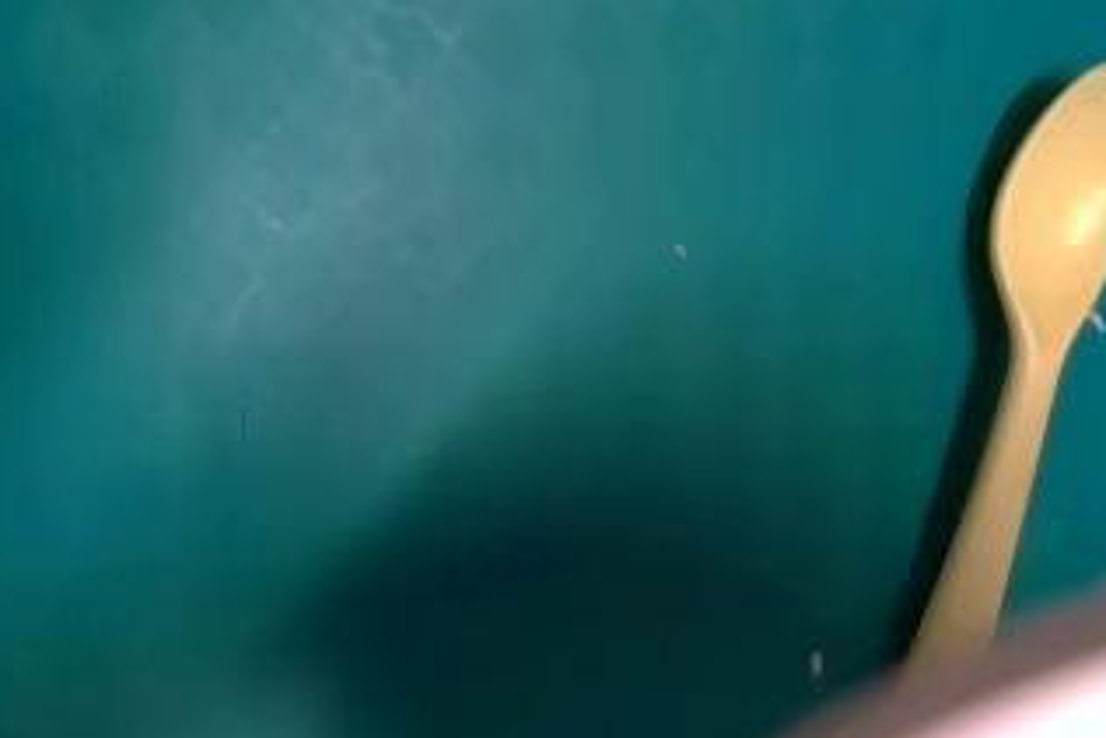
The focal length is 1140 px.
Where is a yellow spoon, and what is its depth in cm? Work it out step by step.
Pixel: (1065, 190)
Opposite edges: (937, 653), (1100, 67)
Size in pixels = sqrt((1100 - 937)^2 + (653 - 67)^2) = 608 px
Actual size ≈ 12.1 cm
Depth = focal length * actual size / size in pixels = 1140 * 12.1 / 608 = 22.7 cm
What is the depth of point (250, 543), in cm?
20.1
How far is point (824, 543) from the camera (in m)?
0.235
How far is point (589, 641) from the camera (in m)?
0.223
